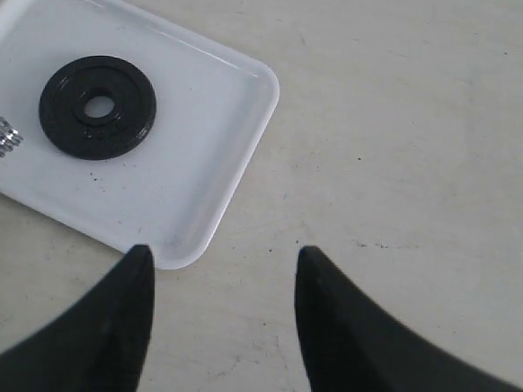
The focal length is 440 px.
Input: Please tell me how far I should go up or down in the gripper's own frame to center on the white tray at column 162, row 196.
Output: 7.7cm down
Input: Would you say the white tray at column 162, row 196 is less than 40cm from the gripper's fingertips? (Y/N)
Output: Y
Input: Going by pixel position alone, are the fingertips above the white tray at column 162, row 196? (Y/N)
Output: N
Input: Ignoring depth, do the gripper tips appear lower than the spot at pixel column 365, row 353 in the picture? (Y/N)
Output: N
